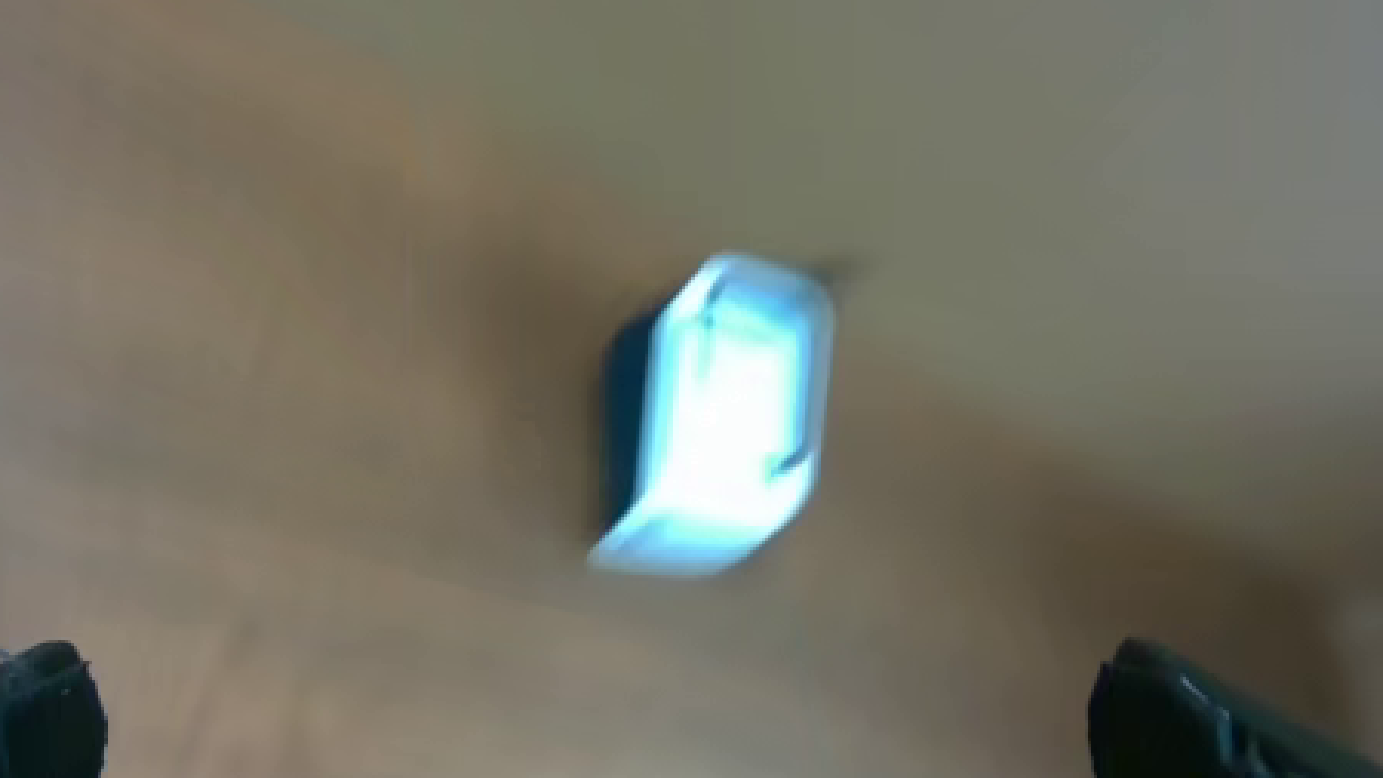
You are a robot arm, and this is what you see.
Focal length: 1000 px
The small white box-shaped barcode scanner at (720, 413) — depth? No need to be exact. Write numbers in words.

forty-three centimetres

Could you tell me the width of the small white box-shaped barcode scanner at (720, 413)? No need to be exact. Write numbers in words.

ten centimetres

